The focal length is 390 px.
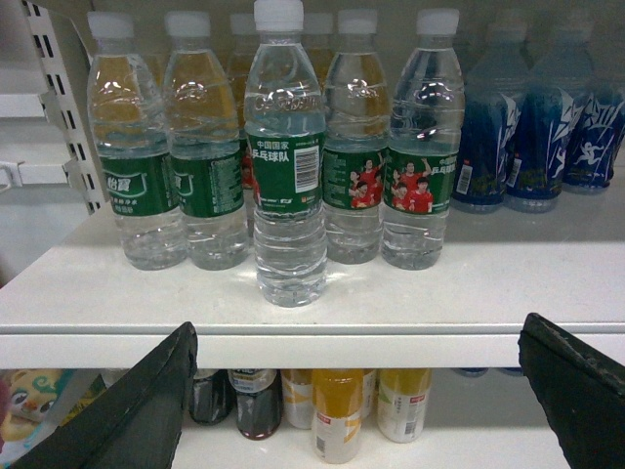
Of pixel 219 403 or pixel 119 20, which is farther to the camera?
pixel 219 403

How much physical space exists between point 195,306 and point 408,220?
0.205 meters

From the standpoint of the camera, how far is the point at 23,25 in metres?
0.511

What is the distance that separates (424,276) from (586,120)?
1.141 feet

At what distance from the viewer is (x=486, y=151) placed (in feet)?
1.521

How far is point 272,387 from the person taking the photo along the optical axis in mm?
508

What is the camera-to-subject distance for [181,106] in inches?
12.50

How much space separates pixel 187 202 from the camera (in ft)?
1.145

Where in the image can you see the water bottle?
(285, 157)

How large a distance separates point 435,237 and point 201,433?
0.426 metres

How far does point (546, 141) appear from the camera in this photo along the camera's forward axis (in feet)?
1.503

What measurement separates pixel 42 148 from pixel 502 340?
26.31 inches

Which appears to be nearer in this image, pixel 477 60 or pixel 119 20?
pixel 119 20

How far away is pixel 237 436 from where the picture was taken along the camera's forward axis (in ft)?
1.780

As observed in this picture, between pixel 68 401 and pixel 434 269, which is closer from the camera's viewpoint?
pixel 434 269

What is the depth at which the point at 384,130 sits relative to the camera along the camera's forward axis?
1.104ft

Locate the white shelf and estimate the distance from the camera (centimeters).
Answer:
[354,299], 34.6 centimeters

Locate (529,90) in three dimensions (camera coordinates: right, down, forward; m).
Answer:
(0.240, -0.176, 0.443)

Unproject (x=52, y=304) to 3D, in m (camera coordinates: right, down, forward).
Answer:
(-0.238, 0.054, 0.342)
